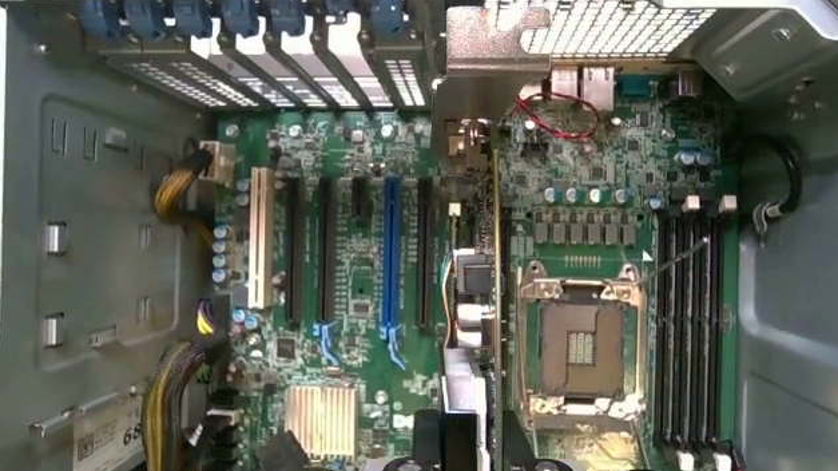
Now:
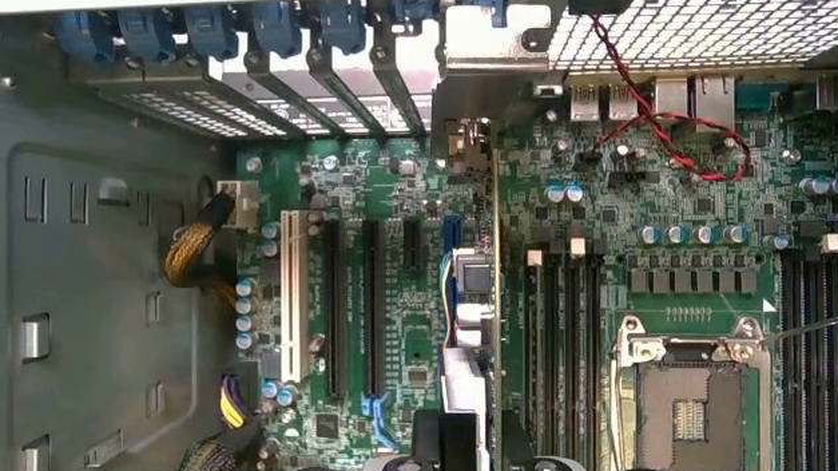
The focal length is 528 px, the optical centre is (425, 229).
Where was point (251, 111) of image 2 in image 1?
[228, 83]
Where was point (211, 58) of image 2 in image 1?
[193, 37]
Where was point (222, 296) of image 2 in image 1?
[202, 238]
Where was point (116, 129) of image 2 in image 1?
[120, 91]
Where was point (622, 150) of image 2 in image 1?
[529, 125]
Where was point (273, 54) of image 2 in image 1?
[238, 35]
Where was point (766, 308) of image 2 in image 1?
[645, 258]
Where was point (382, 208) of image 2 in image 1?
[336, 169]
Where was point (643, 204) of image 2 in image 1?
[549, 170]
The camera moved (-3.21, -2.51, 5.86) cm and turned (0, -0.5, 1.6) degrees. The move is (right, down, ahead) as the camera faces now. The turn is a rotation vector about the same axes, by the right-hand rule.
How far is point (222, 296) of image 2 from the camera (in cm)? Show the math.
Same point in image 1: (202, 238)
Lens distortion: small
With the camera's turn undone = (202, 238) rotated by (0, 0.5, -1.6) degrees = (208, 244)
Parallax in y = 244 − 296 = -52 px
Pixels from centre = 244 − 229 = 15 px
Depth = (focal length × move down − pixels from centre × move ahead) / parallax = (528 × (-2.51) − 15 × 5.86) / (-52) = (-1325.28 − 87.9) / (-52) = -1413.18 / (-52) = 27.2 cm
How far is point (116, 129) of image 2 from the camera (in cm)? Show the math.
Same point in image 1: (120, 91)
Lens distortion: small
With the camera's turn undone = (120, 91) rotated by (0, 0.5, -1.6) degrees = (122, 100)
Parallax in y = 100 − 129 = -29 px
Pixels from centre = 100 − 229 = -129 px
Depth = (focal length × move down − pixels from centre × move ahead) / parallax = (528 × (-2.51) − (-129) × 5.86) / (-29) = (-1325.28 − (-755.94)) / (-29) = -569.34 / (-29) = 19.6 cm
